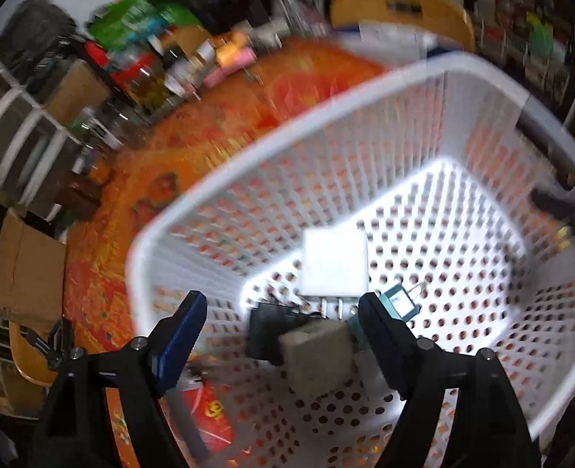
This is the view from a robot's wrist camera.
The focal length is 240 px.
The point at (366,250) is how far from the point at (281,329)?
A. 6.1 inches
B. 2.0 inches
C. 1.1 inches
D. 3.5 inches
D.
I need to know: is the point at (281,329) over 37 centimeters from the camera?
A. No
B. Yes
A.
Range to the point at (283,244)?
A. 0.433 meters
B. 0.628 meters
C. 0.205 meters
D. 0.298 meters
C.
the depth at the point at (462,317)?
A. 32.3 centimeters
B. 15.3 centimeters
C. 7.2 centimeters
B.
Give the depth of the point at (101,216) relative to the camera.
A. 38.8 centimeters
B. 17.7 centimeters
A.
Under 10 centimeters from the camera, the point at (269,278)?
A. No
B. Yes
A.
